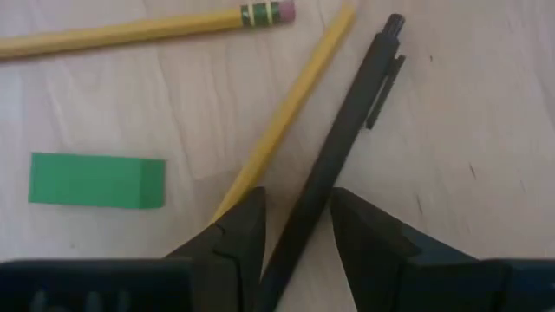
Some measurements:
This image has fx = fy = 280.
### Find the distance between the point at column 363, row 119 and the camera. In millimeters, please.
105 mm

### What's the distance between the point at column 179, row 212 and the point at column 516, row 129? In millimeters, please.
134 mm

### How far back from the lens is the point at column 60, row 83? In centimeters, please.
11.2 cm

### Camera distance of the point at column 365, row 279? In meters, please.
0.079 m

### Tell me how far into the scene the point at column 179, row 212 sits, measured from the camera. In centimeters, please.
11.0 cm

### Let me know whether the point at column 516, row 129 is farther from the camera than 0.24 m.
No

